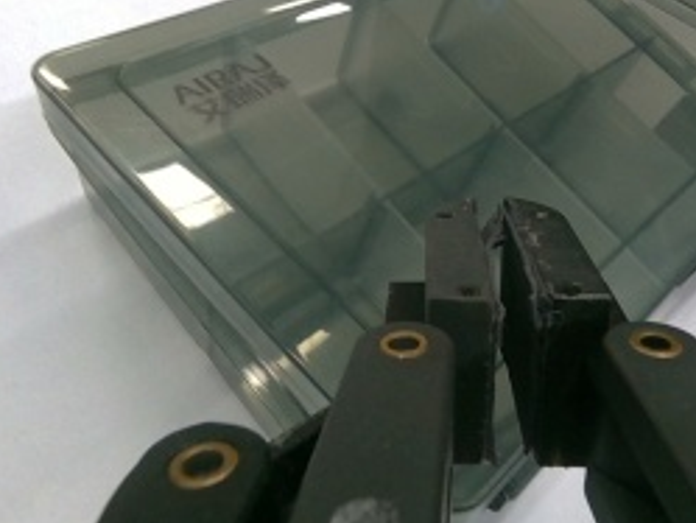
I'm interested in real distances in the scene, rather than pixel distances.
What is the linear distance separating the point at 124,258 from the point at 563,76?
0.502 ft

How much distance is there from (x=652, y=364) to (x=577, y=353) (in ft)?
0.04

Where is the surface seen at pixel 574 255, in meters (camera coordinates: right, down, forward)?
(0.033, -0.001, 0.086)

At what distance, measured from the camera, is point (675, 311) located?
0.680 feet

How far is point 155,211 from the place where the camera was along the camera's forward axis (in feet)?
0.47

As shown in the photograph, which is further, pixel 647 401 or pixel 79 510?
pixel 79 510

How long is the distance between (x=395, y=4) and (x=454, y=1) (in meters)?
0.02

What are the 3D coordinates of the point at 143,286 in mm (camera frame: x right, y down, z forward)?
(-55, 7, 175)

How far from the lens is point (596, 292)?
0.251 feet

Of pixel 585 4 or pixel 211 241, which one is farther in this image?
pixel 585 4

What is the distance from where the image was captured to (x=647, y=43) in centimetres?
21.8

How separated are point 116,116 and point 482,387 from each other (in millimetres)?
115

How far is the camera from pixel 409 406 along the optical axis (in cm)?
6.3

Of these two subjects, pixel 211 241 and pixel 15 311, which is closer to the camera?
pixel 211 241

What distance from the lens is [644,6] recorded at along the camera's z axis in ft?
0.73

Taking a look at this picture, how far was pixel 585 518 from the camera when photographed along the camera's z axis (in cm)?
16.6

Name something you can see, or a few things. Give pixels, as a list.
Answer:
- box (437, 146)

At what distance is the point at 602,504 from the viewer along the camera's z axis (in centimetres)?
7.3
